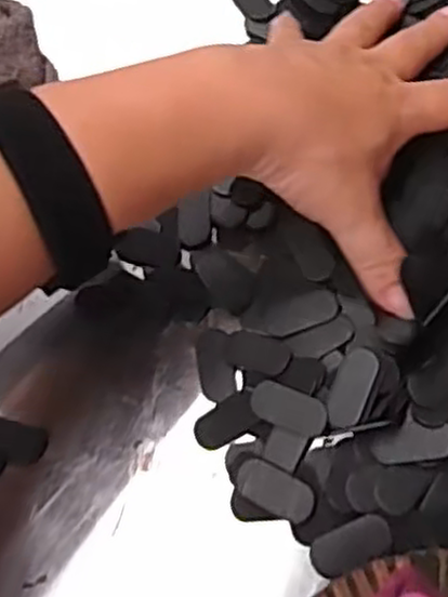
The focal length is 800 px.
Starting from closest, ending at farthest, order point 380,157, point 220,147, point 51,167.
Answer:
point 51,167 → point 220,147 → point 380,157

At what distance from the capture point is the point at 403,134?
13.29 inches

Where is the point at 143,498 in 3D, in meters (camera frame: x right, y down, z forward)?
(-0.049, 0.122, 0.514)

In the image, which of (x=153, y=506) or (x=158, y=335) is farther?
(x=153, y=506)

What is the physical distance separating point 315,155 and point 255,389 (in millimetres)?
105

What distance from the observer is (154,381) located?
1.185 feet

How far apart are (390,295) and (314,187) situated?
63 millimetres

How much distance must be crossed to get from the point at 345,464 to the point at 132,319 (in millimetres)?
119

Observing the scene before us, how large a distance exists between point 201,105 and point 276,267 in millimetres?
109

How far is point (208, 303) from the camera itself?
0.370 meters

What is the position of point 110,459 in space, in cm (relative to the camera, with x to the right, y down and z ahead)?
(-4.7, 6.7, 35.4)

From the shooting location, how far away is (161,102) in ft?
0.906

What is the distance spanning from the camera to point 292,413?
1.115 feet

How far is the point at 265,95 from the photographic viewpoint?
0.955ft

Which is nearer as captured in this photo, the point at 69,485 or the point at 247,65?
the point at 247,65

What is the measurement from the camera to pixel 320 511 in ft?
1.068

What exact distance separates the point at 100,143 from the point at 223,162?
4.7 centimetres

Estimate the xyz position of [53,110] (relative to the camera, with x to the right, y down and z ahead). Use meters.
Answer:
(-0.056, -0.063, 0.264)

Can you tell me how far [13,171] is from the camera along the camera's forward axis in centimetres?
25.3

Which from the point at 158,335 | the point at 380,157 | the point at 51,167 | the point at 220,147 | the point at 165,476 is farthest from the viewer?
the point at 165,476

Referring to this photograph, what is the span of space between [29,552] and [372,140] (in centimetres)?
22.0

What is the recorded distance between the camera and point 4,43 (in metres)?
0.387

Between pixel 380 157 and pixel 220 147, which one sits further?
pixel 380 157
